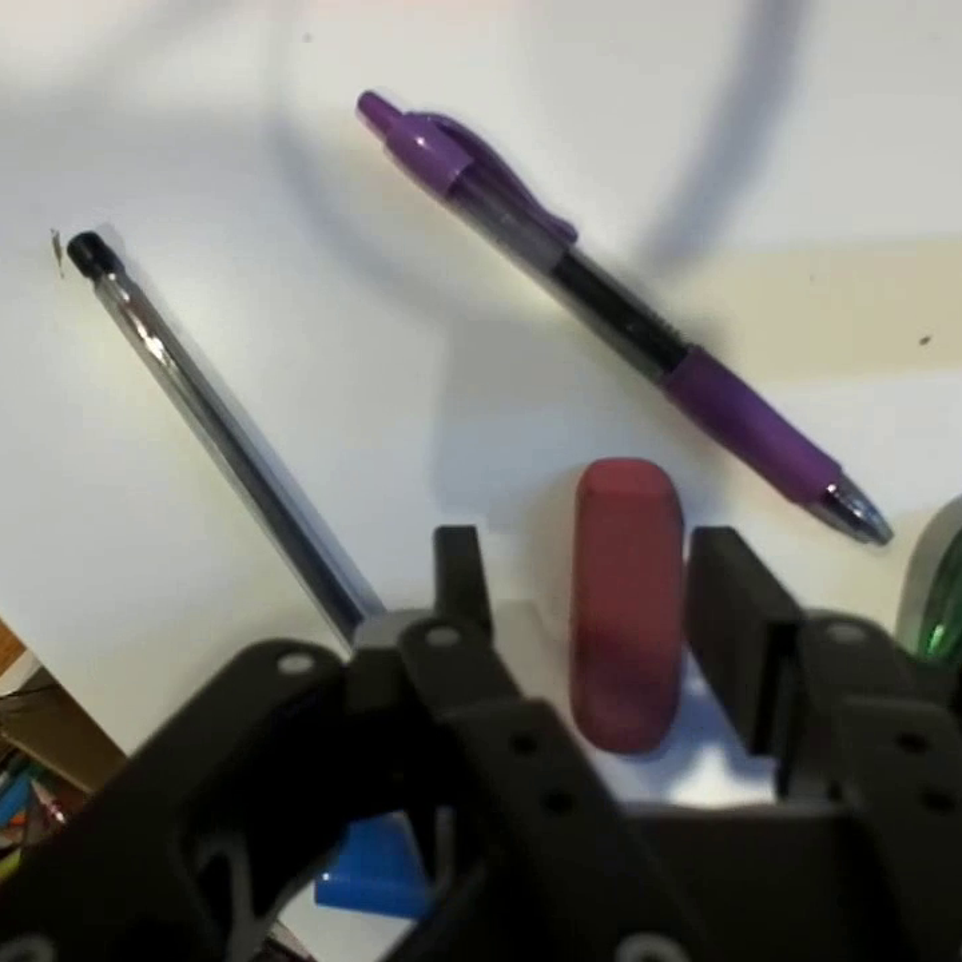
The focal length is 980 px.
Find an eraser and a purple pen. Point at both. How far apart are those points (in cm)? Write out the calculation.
Eraser: pixel (628, 601), depth ≈ 18.8 cm
Purple pen: pixel (619, 314), depth ≈ 20.4 cm
Offset across the image ≈ 5.8 cm
Depth offset = 20.4 − 18.8 = 1.6 cm
Distance = √(offset across the image² + depth offset²) = √(5.8² + 1.6²) = 6.0 cm
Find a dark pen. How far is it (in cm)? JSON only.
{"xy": [215, 426], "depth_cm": 20.9}
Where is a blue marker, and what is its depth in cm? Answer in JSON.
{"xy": [374, 867], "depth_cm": 18.6}
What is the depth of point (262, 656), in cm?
11.8
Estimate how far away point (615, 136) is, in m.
0.215
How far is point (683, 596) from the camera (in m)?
0.190
